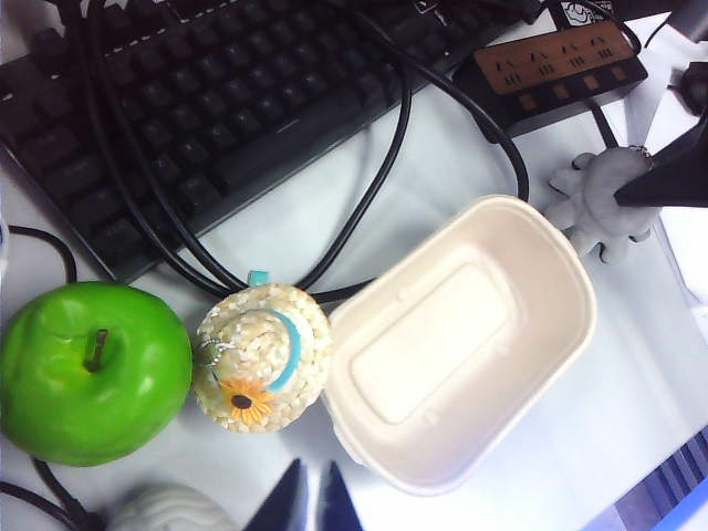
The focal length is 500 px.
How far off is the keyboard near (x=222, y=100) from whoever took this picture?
11.8 inches.
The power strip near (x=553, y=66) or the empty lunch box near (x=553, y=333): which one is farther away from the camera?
The power strip.
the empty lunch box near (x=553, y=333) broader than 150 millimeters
No.
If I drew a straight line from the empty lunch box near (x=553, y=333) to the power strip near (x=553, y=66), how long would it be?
9.3 inches.
